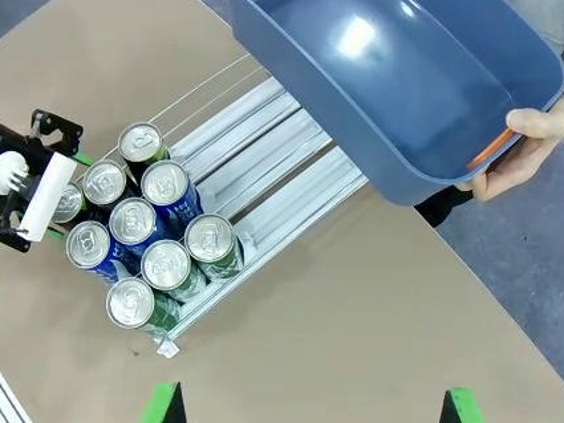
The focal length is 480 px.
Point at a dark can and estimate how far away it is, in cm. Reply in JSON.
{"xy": [167, 186], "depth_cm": 49.0}
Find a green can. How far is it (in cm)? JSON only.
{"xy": [136, 305], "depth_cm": 46.2}
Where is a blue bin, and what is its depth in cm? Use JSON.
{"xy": [392, 43], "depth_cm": 44.9}
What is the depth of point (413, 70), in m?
0.445
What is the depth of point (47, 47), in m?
0.678
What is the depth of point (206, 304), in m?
0.595
